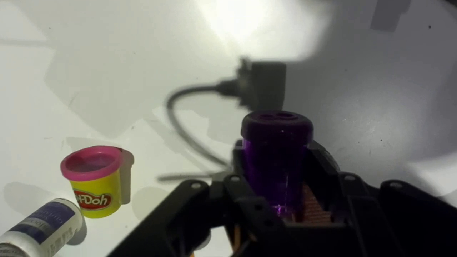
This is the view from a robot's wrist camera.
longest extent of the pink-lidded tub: 67 millimeters
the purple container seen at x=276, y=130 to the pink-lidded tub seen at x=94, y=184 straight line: 171 millimeters
